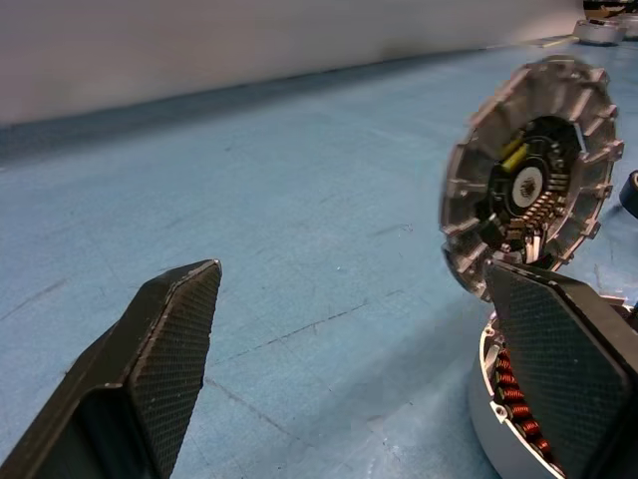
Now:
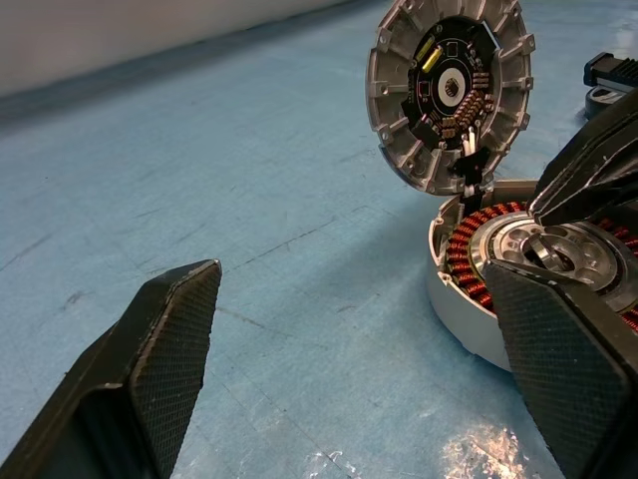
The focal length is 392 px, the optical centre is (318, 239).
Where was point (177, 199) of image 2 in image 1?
[202, 255]
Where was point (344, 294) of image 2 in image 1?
[374, 399]
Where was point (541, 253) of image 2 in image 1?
hidden
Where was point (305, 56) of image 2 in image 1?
[344, 112]
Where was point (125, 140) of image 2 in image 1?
[156, 181]
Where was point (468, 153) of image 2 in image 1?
[530, 258]
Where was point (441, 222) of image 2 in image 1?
[491, 333]
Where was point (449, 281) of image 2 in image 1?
[504, 418]
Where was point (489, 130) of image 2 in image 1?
[556, 235]
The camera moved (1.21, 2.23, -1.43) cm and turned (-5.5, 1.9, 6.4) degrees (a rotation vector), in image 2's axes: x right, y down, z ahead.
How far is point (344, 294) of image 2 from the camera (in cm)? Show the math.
Same point in image 1: (374, 399)
Lens distortion: small
With the camera's turn undone = (374, 399) rotated by (5.5, -1.9, -6.4) degrees = (374, 350)
Disparity in y = 350 - 294 = 56 px
Pixels from centre = 350 - 239 = 111 px
Depth = (focal length × move down - pixels from centre × move ahead) / disparity = (392 × 2.23 - 111 × (-1.43)) / 56 = (874.16 - (-158.73)) / 56 = 1032.89 / 56 = 18.4 cm
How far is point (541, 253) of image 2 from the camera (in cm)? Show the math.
Same point in image 1: hidden, so can't triangulate
Depth ≈ 15.0 cm
